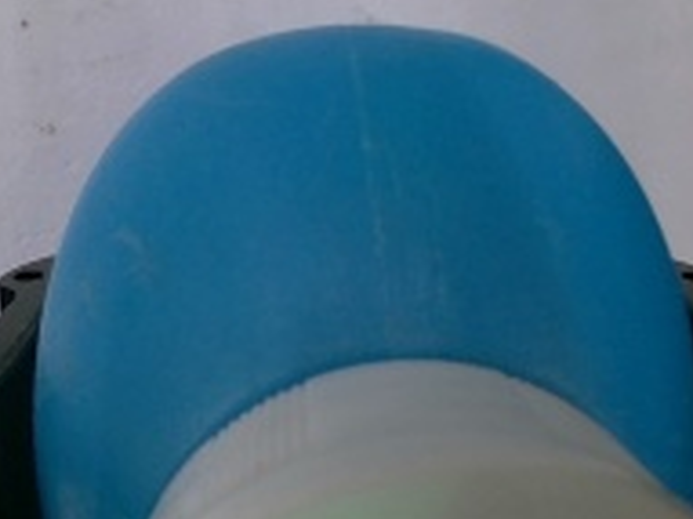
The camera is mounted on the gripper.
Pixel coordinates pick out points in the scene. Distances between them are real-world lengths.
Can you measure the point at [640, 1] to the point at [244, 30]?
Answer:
10.4 cm or so.
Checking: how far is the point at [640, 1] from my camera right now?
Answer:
Around 21.5 cm.
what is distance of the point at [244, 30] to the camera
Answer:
Around 20.6 cm.
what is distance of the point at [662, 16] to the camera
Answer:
I'd estimate 21.6 cm.
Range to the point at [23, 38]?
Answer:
20.1 cm, roughly.
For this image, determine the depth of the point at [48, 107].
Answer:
Roughly 20.5 cm from the viewpoint.
